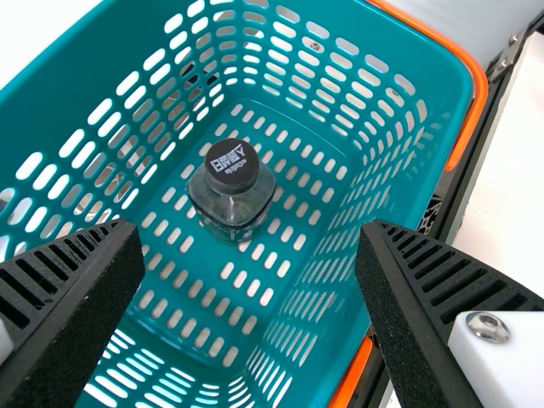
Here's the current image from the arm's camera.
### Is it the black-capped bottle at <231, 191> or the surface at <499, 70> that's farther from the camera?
Probably the surface at <499, 70>.

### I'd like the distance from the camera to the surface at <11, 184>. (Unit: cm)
Looks like 23.0 cm.

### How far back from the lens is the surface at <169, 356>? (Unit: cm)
Depth: 33.2 cm.

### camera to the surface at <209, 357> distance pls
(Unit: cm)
Roughly 34.8 cm.

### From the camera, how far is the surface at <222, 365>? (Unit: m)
Looks like 0.346 m.

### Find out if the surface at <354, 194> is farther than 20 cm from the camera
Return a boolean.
True

